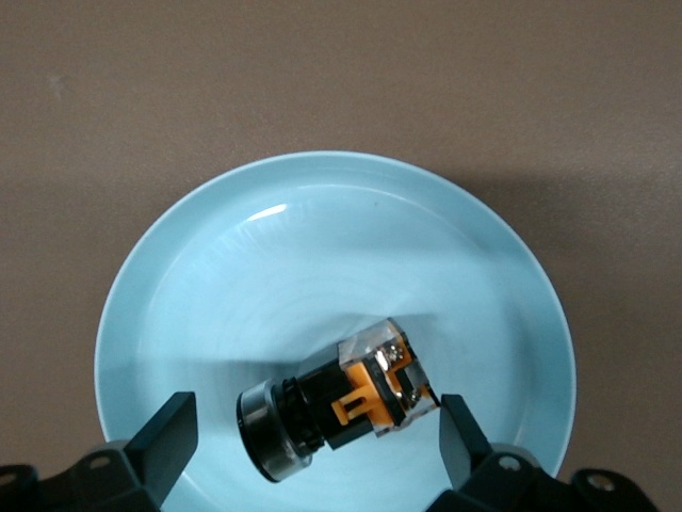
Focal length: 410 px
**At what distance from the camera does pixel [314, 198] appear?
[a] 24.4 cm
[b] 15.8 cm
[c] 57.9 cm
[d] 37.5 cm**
[b] 15.8 cm

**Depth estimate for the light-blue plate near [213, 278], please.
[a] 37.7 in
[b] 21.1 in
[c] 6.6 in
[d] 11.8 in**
[c] 6.6 in

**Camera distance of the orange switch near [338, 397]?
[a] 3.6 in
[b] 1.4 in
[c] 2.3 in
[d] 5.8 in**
[d] 5.8 in

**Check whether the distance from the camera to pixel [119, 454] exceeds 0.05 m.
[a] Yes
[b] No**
[a] Yes

